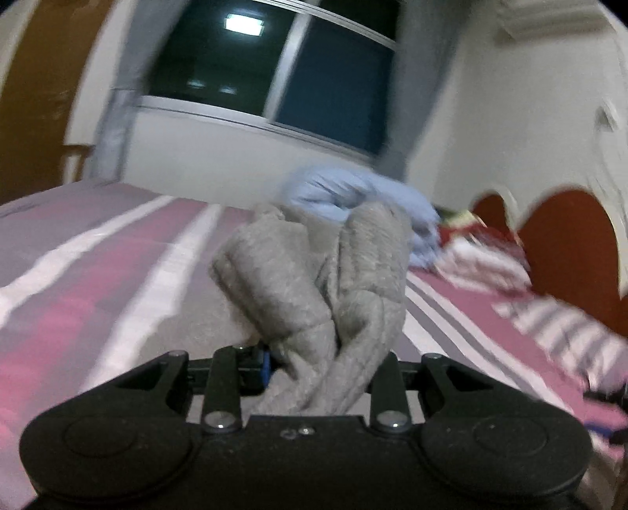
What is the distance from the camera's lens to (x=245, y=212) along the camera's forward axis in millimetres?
1117

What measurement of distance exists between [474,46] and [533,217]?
1.50 meters

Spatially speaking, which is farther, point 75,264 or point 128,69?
point 128,69

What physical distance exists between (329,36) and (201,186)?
1.28 meters

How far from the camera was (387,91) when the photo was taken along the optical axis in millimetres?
1681

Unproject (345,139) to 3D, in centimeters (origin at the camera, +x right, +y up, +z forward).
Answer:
(24.2, 81.8, 173.8)

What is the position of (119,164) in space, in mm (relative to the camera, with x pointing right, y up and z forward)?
(-1031, 570, 1296)

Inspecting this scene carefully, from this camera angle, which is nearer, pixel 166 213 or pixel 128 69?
pixel 166 213

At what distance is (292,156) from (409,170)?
81.3 centimetres

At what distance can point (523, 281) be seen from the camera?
102.6 cm

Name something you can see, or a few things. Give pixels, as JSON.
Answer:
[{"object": "grey pants", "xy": [314, 283]}]

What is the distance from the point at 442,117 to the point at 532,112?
2.545 feet

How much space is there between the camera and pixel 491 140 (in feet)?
4.62

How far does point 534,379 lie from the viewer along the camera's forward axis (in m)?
0.38

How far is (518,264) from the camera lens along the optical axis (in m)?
1.02

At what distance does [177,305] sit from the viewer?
340mm

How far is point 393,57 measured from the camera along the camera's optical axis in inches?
62.66

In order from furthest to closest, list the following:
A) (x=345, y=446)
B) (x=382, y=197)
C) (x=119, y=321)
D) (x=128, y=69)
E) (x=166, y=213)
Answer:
(x=128, y=69) > (x=382, y=197) > (x=166, y=213) > (x=119, y=321) > (x=345, y=446)
